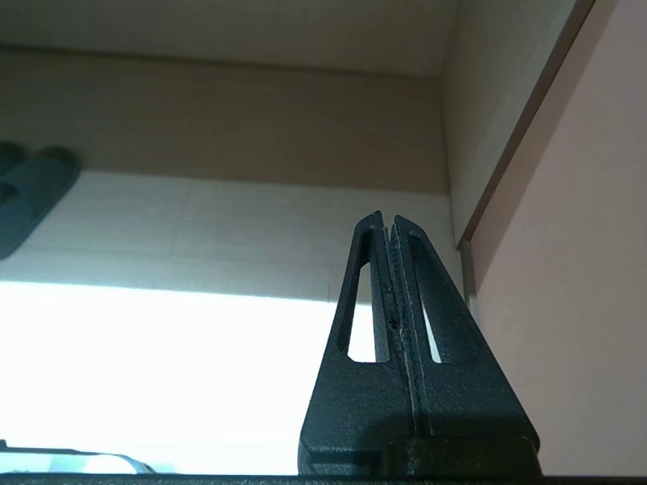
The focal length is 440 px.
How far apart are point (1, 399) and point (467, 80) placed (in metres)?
0.969

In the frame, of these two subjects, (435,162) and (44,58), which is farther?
(44,58)

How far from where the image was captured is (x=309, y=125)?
1.015m

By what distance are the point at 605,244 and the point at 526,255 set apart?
0.165m

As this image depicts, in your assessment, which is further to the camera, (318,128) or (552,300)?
(318,128)

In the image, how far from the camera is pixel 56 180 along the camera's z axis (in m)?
0.899

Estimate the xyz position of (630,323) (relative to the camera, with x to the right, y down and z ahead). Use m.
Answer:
(0.257, 0.068, 0.344)

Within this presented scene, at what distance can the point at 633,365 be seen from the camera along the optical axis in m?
0.336

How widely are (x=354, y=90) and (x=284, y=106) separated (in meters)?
0.180

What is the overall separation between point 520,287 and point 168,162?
2.463ft

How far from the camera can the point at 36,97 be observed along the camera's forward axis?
105.3 cm

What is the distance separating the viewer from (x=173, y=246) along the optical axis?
33.58 inches

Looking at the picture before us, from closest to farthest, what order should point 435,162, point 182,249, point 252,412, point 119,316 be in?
point 252,412
point 119,316
point 182,249
point 435,162

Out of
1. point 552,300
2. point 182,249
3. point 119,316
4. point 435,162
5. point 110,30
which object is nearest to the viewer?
point 552,300

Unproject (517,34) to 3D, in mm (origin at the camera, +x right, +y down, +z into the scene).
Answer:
(270, -291, 587)

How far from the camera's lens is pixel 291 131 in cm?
100.5

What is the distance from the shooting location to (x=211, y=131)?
1.002m

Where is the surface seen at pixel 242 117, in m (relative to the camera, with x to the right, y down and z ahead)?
(-0.187, -0.290, 1.025)

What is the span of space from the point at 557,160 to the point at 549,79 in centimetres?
10.2

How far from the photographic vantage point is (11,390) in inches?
28.23

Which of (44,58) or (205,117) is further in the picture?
(44,58)

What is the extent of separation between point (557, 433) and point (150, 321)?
2.113 feet

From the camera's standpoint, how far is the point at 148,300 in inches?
31.38
